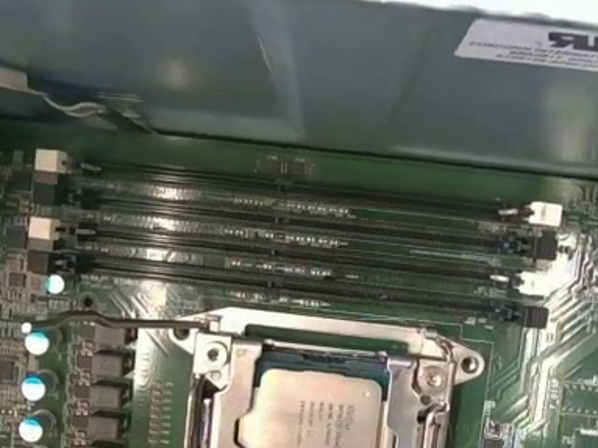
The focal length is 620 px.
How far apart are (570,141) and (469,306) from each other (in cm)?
6.6

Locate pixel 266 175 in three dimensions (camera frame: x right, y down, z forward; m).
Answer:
(-0.010, -0.015, 0.203)

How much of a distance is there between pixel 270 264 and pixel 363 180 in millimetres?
40

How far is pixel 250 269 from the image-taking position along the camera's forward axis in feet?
0.663

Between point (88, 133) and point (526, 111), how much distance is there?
14.0 centimetres

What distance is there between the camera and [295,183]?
0.202 metres

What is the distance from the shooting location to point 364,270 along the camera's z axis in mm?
200

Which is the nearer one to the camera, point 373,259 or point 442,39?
point 442,39

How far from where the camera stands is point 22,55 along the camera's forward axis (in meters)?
0.147

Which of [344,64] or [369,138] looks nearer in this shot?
[344,64]

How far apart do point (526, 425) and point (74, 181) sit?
0.547 ft

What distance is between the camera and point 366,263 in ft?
0.655

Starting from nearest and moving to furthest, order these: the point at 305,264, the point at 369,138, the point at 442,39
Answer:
the point at 442,39 → the point at 369,138 → the point at 305,264

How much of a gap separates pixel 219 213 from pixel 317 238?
0.108 feet

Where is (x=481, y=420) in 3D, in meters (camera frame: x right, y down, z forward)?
(0.061, 0.065, 0.198)

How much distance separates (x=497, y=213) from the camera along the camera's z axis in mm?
196

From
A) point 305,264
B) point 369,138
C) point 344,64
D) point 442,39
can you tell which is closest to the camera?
point 442,39

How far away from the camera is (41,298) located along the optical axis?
8.13 inches

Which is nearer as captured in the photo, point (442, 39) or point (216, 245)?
point (442, 39)

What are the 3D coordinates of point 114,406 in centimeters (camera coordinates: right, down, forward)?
(-6.0, 6.0, 19.8)

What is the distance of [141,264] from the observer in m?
0.204

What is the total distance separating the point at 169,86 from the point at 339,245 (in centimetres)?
7.4

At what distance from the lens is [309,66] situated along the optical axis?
0.392 ft
